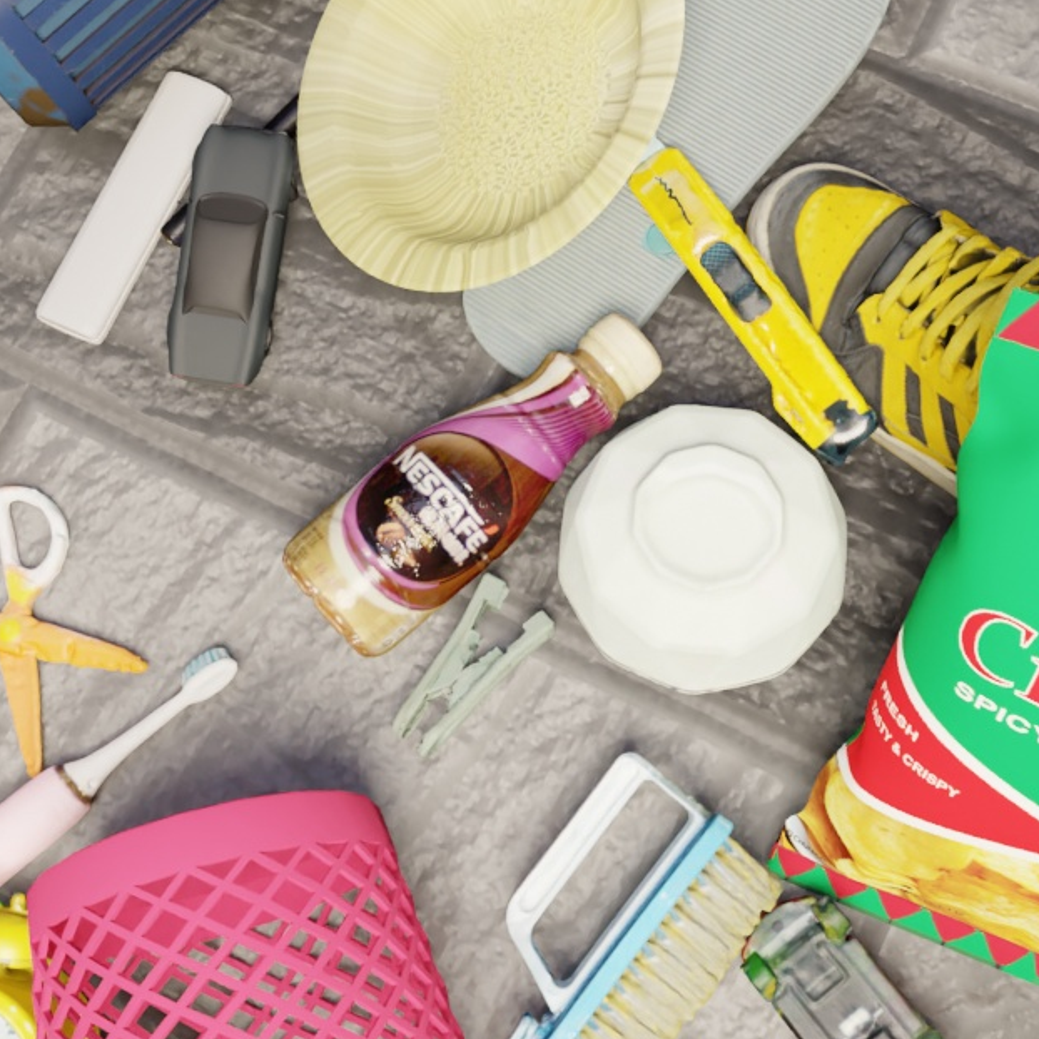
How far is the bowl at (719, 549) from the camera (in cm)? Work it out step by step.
Edges: (701, 405), (701, 694)
Physical size across the view: about 11.2 cm
Apparent size = 694 - 405 = 289 px
Focal length: about 1530 px
Depth = focal length * physical size / apparent size = 1530 * 11.2 / 289 = 59.3 cm
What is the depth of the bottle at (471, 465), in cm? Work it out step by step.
Edges: (320, 611), (646, 336)
Physical size across the view: about 16.9 cm
Apparent size = sqrt((646 - 320)^2 + (611 - 336)^2) = 426 px
Depth = focal length * physical size / apparent size = 1530 * 16.9 / 426 = 60.7 cm
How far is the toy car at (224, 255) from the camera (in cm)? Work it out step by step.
Edges: (247, 126), (200, 382)
Physical size across the view: about 11.0 cm
Apparent size = sqrt((247 - 200)^2 + (382 - 126)^2) = 260 px
Depth = focal length * physical size / apparent size = 1530 * 11.0 / 260 = 64.7 cm
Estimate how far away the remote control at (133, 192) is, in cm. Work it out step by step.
Edges: (205, 80), (65, 333)
Physical size across the view: about 12.9 cm
Apparent size = sqrt((205 - 65)^2 + (333 - 80)^2) = 289 px
Depth = focal length * physical size / apparent size = 1530 * 12.9 / 289 = 68.3 cm
